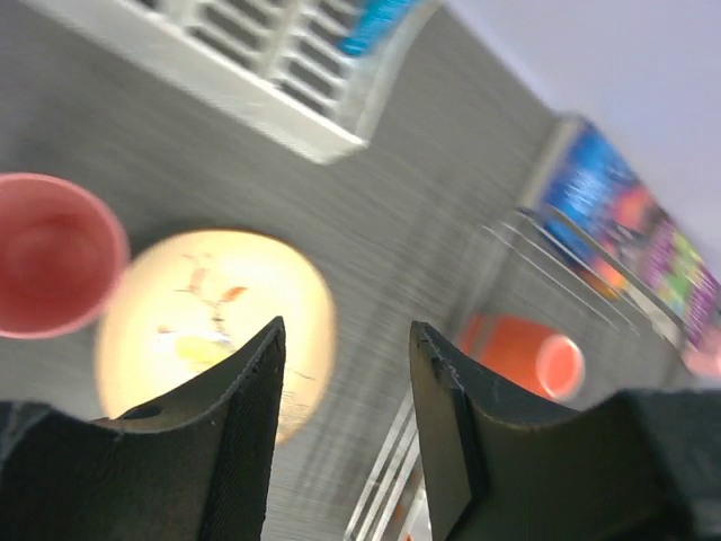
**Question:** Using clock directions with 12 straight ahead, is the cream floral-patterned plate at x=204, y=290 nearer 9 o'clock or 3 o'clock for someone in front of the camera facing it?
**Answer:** 3 o'clock

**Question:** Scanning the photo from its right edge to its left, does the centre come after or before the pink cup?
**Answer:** Before

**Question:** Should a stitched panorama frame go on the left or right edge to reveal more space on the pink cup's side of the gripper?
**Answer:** Left

